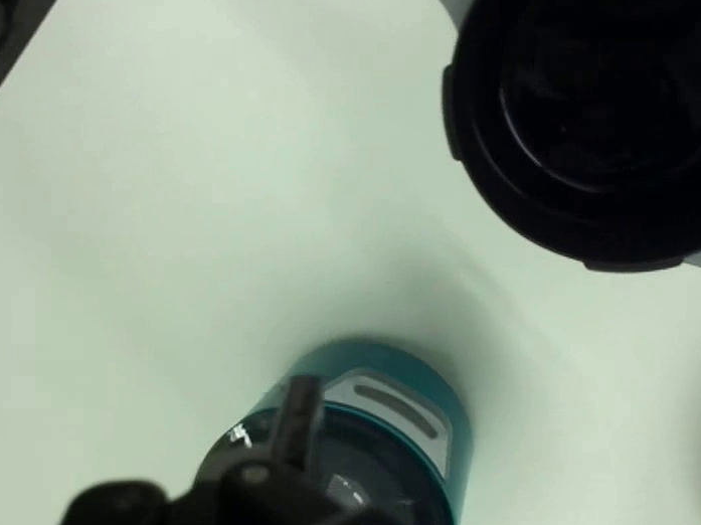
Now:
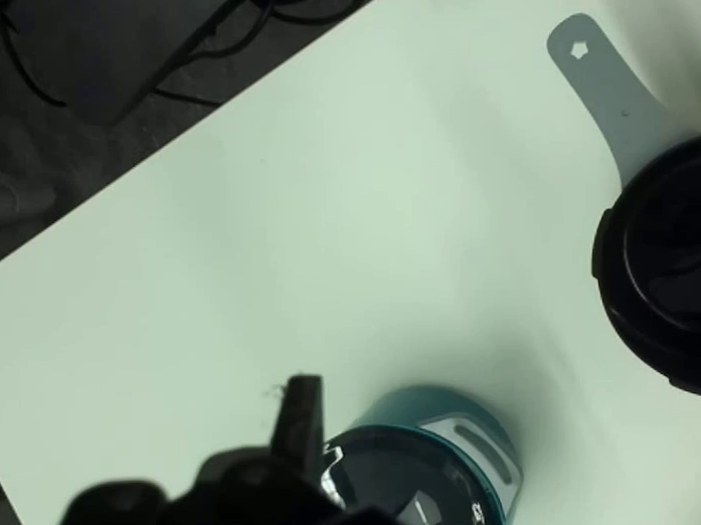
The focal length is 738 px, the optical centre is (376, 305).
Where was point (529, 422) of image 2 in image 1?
[461, 354]
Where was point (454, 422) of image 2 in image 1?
[351, 383]
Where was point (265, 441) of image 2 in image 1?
[186, 448]
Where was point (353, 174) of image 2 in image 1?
[177, 118]
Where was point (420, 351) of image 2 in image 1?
[318, 303]
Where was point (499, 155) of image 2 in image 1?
[332, 45]
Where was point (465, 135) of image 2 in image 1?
[286, 32]
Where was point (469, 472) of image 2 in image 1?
[387, 435]
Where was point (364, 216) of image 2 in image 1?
[205, 165]
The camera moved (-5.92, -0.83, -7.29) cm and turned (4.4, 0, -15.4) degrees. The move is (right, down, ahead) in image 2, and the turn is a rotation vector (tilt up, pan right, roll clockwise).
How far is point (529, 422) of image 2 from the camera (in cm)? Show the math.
Match in image 1: (461, 354)
Lens distortion: small
Without the rotation = (461, 354) rotated by (-4.4, 0, 15.4) degrees = (438, 432)
Parallax in x = 438 − 529 = -91 px
Pixels from centre = 438 − 376 = 62 px
Depth = (focal length × move right − pixels from centre × move ahead) ÷ parallax = (738 × (-5.92) − 62 × (-7.29)) ÷ (-91) = (-4368.96 − (-451.98)) ÷ (-91) = -3916.98 ÷ (-91) = 43.0 cm
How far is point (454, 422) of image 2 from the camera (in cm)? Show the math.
Match in image 1: (351, 383)
Lens distortion: small
Without the rotation = (351, 383) rotated by (-4.4, 0, 15.4) degrees = (323, 431)
Parallax in x = 323 − 454 = -131 px
Pixels from centre = 323 − 376 = -53 px
Depth = (focal length × move right − pixels from centre × move ahead) ÷ parallax = (738 × (-5.92) − (-53) × (-7.29)) ÷ (-131) = (-4368.96 − 386.37) ÷ (-131) = -4755.33 ÷ (-131) = 36.3 cm
